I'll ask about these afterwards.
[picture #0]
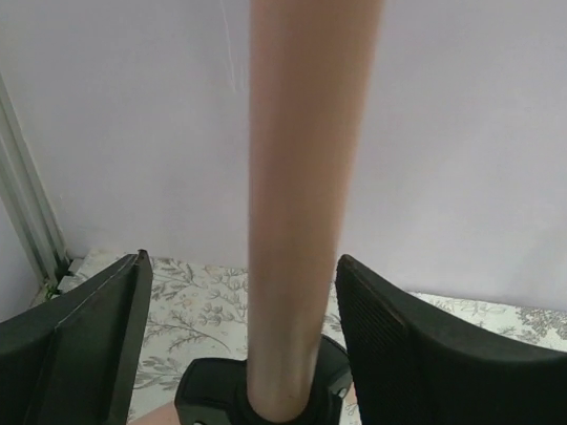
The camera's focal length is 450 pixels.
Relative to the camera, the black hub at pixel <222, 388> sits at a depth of 14.5 cm.
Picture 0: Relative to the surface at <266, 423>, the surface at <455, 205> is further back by 31.4 cm.
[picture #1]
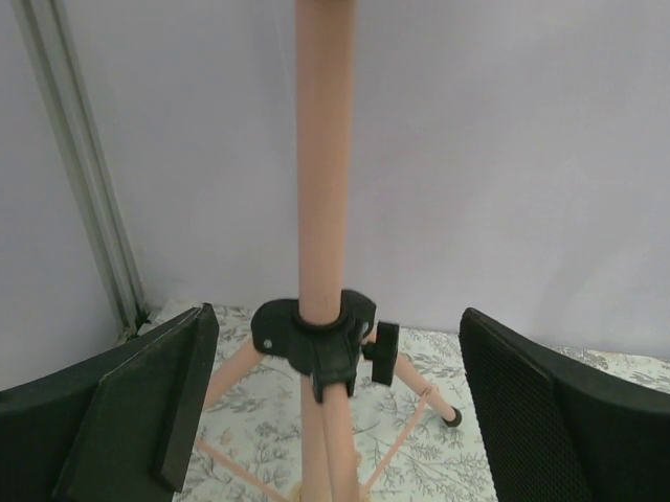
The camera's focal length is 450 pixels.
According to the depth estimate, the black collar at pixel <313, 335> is 20.5 cm from the camera.
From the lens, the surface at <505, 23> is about 38.7 cm away.
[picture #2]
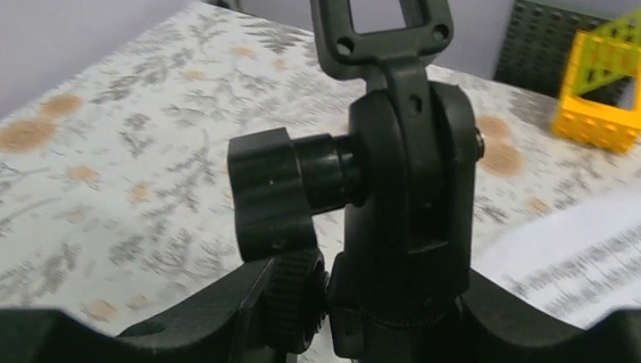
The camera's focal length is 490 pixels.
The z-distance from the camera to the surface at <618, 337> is 3.3 cm.
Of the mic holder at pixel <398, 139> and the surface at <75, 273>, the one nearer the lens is the mic holder at pixel <398, 139>.
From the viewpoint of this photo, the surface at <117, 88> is 42.5 cm away.
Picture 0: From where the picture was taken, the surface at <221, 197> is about 47.4 cm away.
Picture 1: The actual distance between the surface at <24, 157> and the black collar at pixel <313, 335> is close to 37.9 cm.
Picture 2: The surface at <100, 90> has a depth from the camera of 42.2 cm.
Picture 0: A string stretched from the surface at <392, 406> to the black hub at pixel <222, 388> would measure 6.9 cm.
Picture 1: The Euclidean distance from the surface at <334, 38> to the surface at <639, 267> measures 51.3 cm.
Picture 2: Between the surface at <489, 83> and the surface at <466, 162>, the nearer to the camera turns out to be the surface at <466, 162>.
